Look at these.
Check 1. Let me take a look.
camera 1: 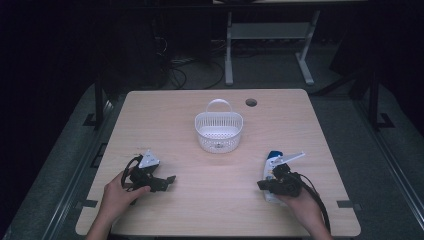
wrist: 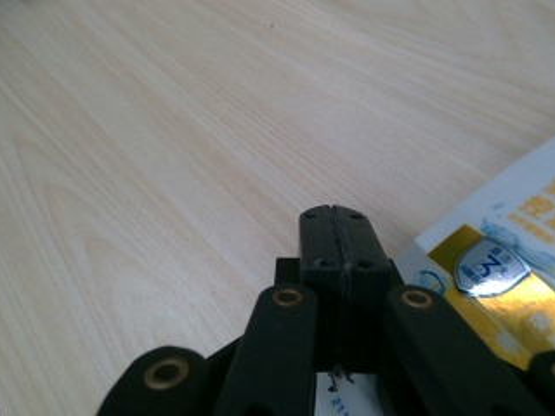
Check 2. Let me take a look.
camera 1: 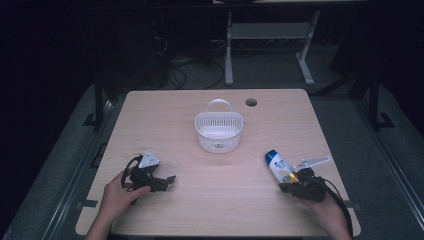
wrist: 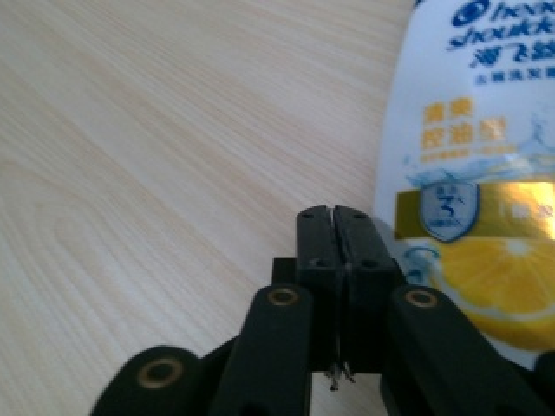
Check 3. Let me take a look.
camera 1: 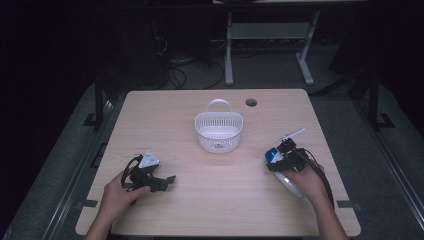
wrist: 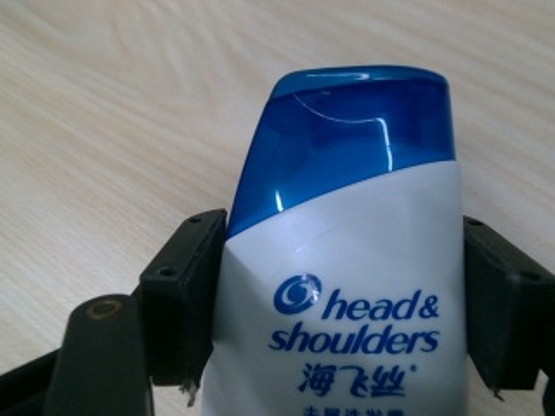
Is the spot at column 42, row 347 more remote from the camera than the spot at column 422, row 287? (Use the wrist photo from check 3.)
Yes.
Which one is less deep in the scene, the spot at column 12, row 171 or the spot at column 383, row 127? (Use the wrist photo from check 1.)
The spot at column 383, row 127.
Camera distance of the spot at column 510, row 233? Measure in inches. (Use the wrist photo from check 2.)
3.3 inches.
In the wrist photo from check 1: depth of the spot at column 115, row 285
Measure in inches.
6.1 inches.
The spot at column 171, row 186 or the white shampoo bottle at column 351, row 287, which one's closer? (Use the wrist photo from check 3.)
The white shampoo bottle at column 351, row 287.
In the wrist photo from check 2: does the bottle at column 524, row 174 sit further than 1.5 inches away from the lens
Yes.
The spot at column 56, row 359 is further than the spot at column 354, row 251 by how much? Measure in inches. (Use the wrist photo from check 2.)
2.5 inches.
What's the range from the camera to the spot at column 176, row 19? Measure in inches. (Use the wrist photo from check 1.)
7.8 inches.
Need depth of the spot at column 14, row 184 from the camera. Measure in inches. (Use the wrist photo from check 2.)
6.9 inches.
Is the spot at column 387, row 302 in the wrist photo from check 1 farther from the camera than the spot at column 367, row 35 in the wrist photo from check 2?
No.
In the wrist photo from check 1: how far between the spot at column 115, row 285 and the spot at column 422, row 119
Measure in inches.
5.4 inches.
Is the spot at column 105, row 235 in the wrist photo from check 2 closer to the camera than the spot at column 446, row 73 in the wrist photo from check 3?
No.
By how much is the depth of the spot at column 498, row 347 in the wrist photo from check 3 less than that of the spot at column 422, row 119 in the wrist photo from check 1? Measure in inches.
2.7 inches.
